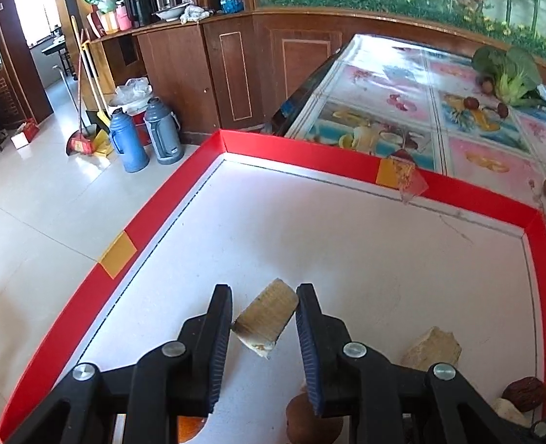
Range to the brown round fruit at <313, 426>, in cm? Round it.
9 cm
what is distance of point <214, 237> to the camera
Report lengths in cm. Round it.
18 cm
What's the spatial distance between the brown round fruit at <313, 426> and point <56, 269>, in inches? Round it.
55 in
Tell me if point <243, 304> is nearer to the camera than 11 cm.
No
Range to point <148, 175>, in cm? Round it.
148 cm
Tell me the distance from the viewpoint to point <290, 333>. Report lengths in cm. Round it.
14 cm
